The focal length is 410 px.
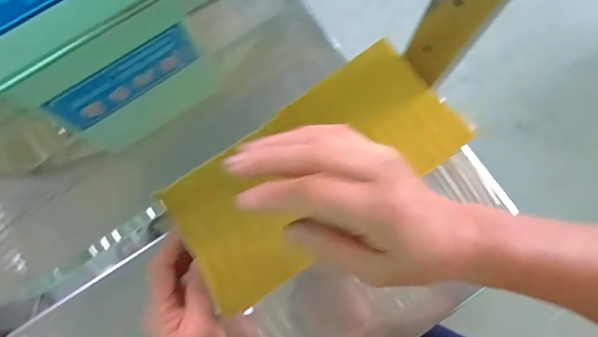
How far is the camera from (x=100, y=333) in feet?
1.68

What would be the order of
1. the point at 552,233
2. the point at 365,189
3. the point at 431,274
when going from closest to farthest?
the point at 365,189, the point at 431,274, the point at 552,233

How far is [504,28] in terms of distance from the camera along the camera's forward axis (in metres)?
1.35

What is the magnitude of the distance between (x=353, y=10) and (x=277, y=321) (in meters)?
1.05

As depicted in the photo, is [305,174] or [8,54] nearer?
[305,174]

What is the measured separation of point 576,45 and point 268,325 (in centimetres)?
138.8

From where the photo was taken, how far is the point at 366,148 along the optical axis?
249 mm

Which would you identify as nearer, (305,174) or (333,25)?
(305,174)

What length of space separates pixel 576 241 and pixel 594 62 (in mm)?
1455

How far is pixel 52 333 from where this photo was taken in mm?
479

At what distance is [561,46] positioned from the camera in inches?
54.60

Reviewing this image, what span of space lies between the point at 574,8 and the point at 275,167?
5.073 feet

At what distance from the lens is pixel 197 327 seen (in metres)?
0.33

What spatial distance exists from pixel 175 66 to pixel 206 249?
45.6cm

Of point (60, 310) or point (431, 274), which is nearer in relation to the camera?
point (431, 274)

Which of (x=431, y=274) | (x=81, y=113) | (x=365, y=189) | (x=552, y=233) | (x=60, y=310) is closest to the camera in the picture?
(x=365, y=189)

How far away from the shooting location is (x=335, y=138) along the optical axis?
25.4cm

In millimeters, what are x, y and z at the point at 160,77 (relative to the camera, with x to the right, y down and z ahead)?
(-231, -152, 687)

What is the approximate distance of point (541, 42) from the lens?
1.38m

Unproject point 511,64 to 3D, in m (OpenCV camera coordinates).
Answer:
(0.724, -0.355, 1.397)

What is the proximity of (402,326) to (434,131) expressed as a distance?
38.7 centimetres

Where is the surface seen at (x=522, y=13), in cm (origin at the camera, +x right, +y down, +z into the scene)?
(73.1, -50.6, 134.5)

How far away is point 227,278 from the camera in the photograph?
0.31 meters
